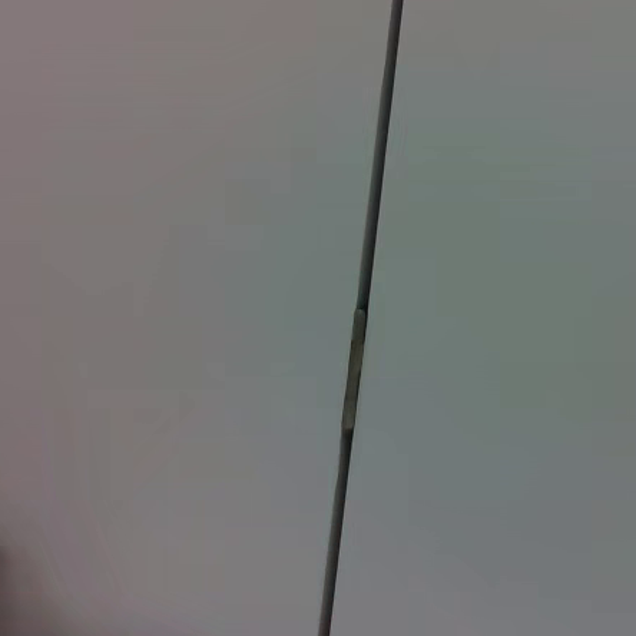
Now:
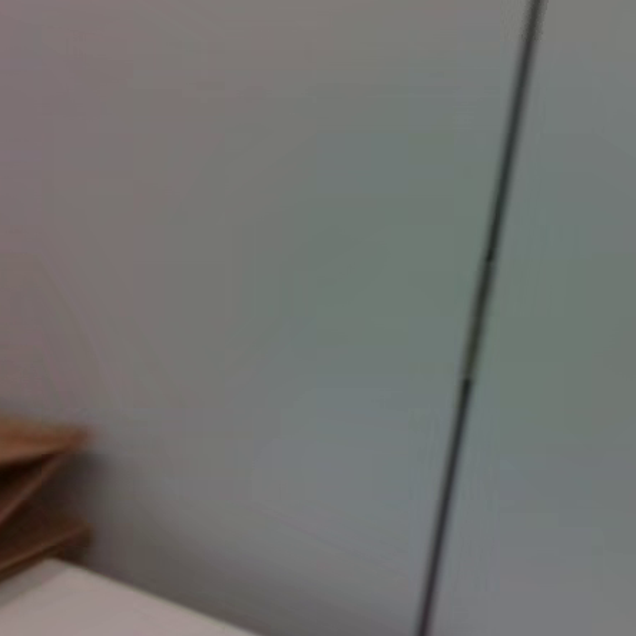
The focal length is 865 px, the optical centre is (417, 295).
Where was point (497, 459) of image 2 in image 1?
[386, 507]
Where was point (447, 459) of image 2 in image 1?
[337, 511]
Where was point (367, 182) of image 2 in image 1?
[237, 238]
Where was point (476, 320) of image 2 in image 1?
[355, 369]
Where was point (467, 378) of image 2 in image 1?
[351, 428]
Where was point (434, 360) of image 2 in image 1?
[317, 412]
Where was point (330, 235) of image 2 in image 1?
[204, 293]
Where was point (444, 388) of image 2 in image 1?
[329, 440]
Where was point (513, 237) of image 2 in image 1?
[385, 284]
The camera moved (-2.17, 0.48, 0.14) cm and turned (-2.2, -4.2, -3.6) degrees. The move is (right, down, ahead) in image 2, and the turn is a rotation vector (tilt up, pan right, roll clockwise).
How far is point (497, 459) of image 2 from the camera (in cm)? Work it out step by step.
Same point in image 1: (386, 507)
Lens distortion: small
Without the rotation = (386, 507) rotated by (2.2, 4.2, 3.6) degrees = (437, 472)
Parallax in x = 437 − 497 = -60 px
Pixels from centre = 437 − 417 = 20 px
Depth = (focal length × move right − pixels from centre × move ahead) / parallax = (865 × (-2.17) − 20 × 0.14) / (-60) = (-1877.05 − 2.8) / (-60) = -1879.85 / (-60) = 31.3 cm
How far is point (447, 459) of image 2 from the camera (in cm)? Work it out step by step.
Same point in image 1: (337, 511)
Lens distortion: small
Without the rotation = (337, 511) rotated by (2.2, 4.2, 3.6) degrees = (389, 472)
Parallax in x = 389 − 447 = -58 px
Pixels from centre = 389 − 417 = -28 px
Depth = (focal length × move right − pixels from centre × move ahead) / parallax = (865 × (-2.17) − (-28) × 0.14) / (-58) = (-1877.05 − (-3.92)) / (-58) = -1873.13 / (-58) = 32.3 cm
